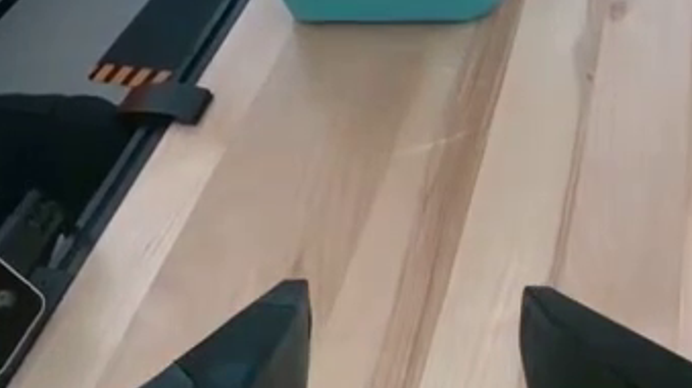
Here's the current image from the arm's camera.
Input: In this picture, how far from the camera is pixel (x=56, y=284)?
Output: 32.5 cm
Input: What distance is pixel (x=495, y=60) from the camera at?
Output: 37.0 cm
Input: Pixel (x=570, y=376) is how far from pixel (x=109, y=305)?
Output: 27.5 cm
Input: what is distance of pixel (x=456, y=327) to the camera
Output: 27.6 cm
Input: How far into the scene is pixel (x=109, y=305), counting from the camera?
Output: 31.9 cm
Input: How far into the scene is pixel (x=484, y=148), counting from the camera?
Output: 33.2 cm
